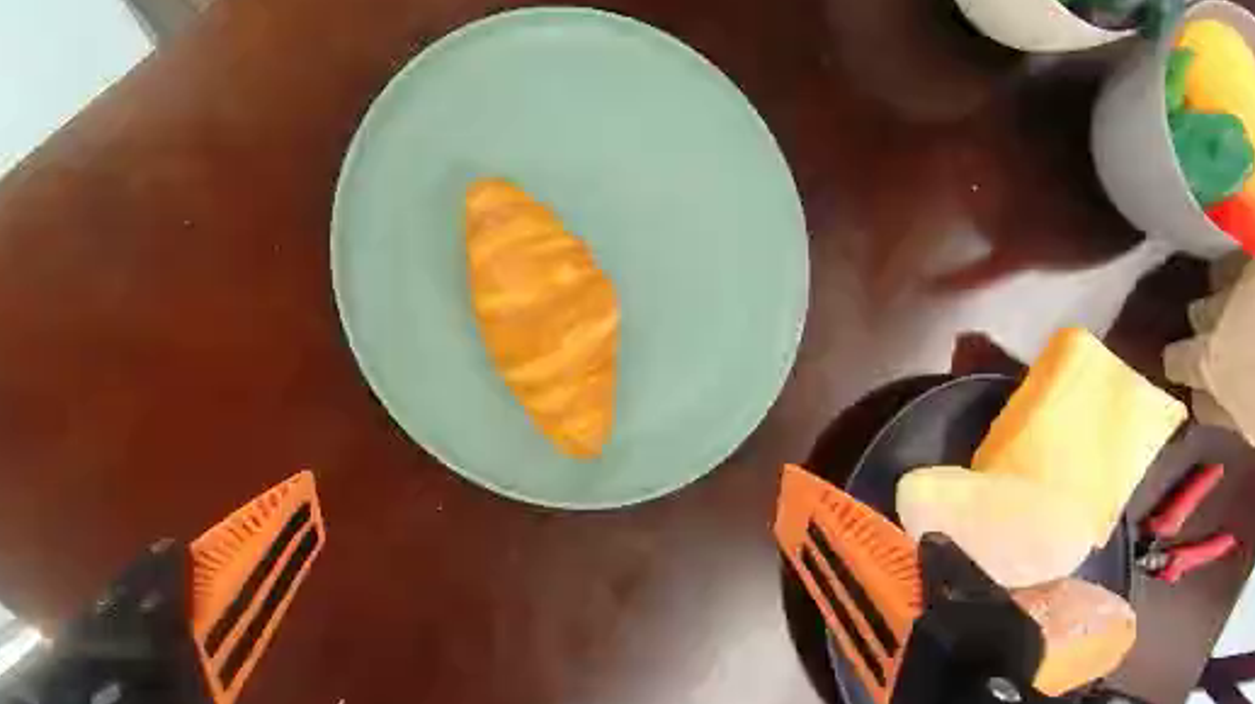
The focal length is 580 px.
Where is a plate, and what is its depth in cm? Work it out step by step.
Position in the image: (731, 253)
Edge pixels: (569, 8), (569, 508)
Apparent span = 508 − 8 = 500 px
Physical span ≈ 25.8 cm
Depth = focal length × physical span ÷ apparent span = 580 × 25.8 ÷ 500 = 29.9 cm
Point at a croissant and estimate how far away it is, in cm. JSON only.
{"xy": [544, 316], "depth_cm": 26.4}
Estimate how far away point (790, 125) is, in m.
0.353
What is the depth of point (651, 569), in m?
0.322
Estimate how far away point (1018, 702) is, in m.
0.101
